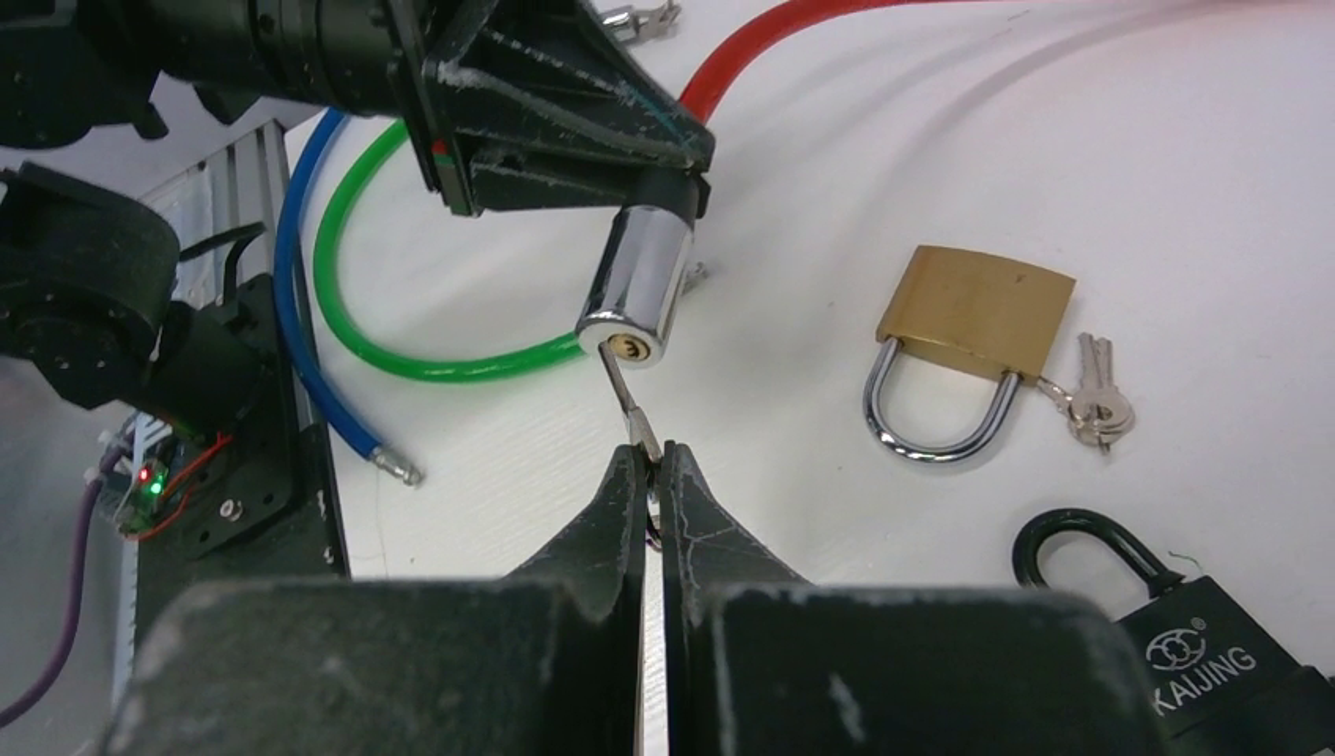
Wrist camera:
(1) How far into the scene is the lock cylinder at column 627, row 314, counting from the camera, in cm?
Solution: 17.4 cm
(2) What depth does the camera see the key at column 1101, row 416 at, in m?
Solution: 0.259 m
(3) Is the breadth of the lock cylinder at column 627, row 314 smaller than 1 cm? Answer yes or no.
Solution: no
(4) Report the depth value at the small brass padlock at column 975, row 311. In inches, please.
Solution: 11.1 in
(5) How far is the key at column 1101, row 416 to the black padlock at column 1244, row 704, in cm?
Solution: 10.5 cm
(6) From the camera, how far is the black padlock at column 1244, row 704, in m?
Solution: 0.186 m
